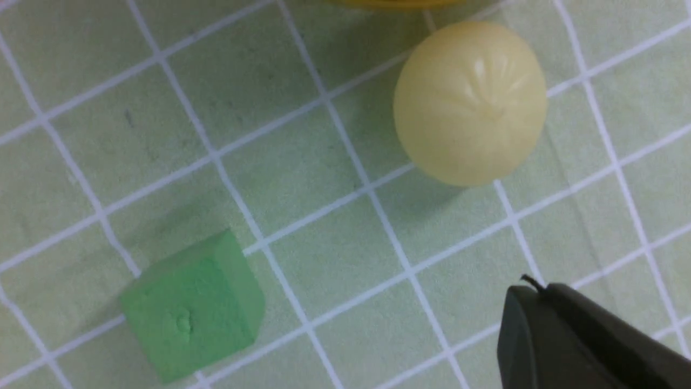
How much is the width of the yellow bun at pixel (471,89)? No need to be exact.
I'd estimate 0.05 metres.
